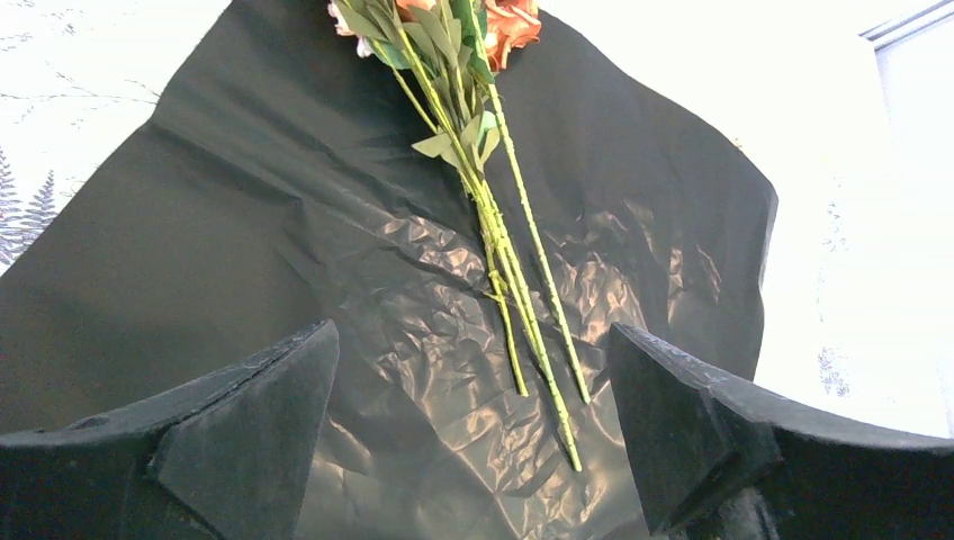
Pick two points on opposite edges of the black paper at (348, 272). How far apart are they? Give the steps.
Real size ≈ 59.2 cm
Edge pixels: (25, 254), (759, 295)
Size in pixels = √((759 − 25)² + (295 − 254)²) = 735 px
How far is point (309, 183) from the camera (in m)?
0.32
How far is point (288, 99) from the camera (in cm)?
32.0
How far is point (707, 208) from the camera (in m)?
0.49
